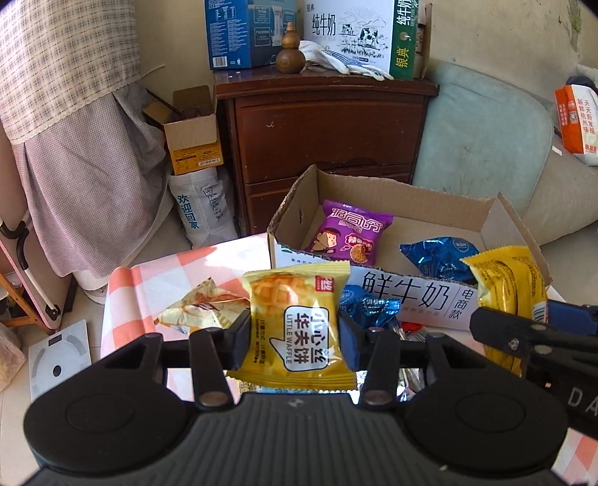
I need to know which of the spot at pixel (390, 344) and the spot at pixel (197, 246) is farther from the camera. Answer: Checking the spot at pixel (390, 344) against the spot at pixel (197, 246), the farther from the camera turns out to be the spot at pixel (197, 246).
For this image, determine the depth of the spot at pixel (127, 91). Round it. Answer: From the viewpoint of this photo, the spot at pixel (127, 91) is 43 cm away.
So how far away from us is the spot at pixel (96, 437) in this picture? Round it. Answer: The depth of the spot at pixel (96, 437) is 4 cm.
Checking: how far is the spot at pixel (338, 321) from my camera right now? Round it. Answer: The distance from the camera to the spot at pixel (338, 321) is 13 cm.
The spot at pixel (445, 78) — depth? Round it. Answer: The distance from the camera to the spot at pixel (445, 78) is 46 cm.
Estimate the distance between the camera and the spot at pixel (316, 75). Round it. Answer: In this image, the depth of the spot at pixel (316, 75) is roughly 43 cm.
